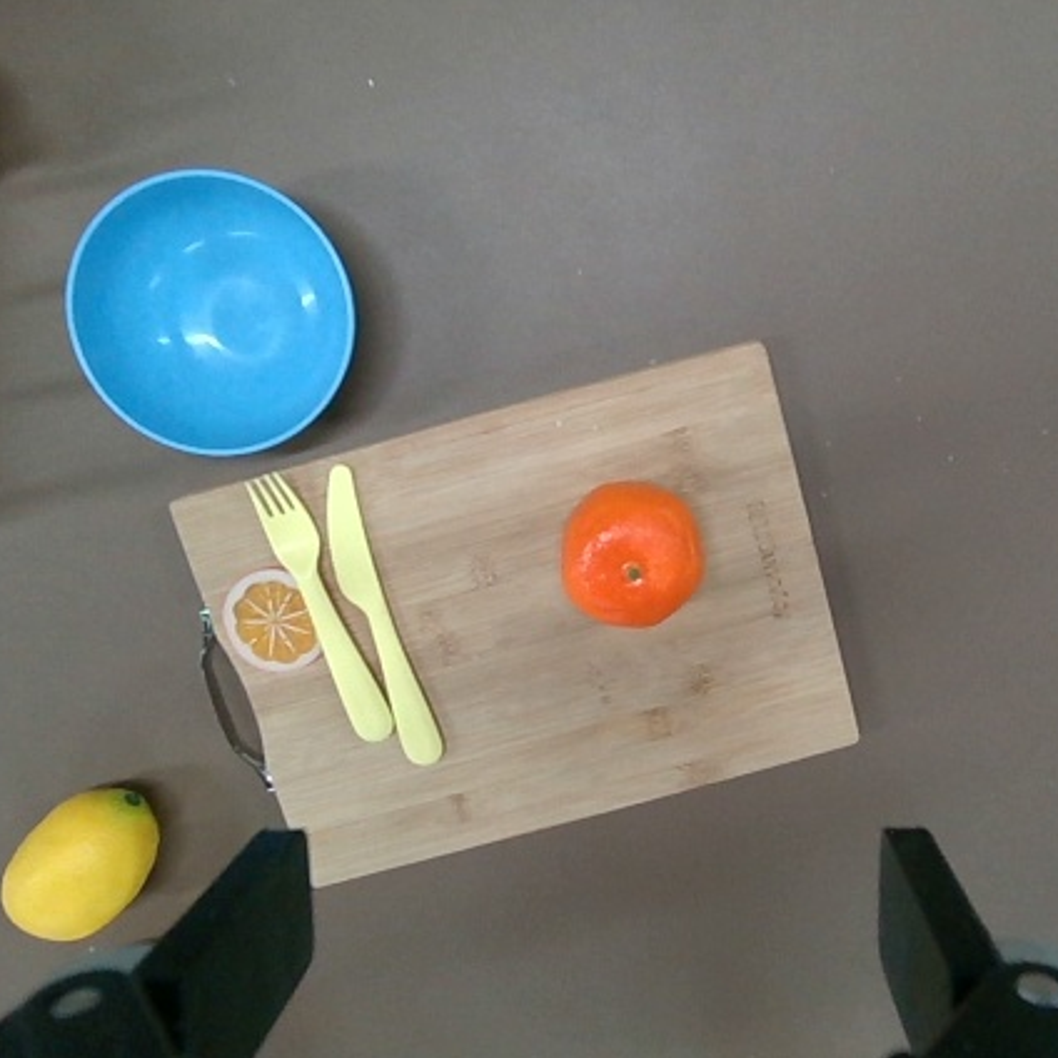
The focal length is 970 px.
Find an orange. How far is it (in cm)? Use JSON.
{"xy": [632, 537], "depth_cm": 46.5}
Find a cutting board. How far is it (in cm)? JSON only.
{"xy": [577, 717], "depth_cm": 54.4}
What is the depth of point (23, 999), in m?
0.57
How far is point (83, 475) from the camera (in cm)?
52.0
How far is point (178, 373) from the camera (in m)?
0.49
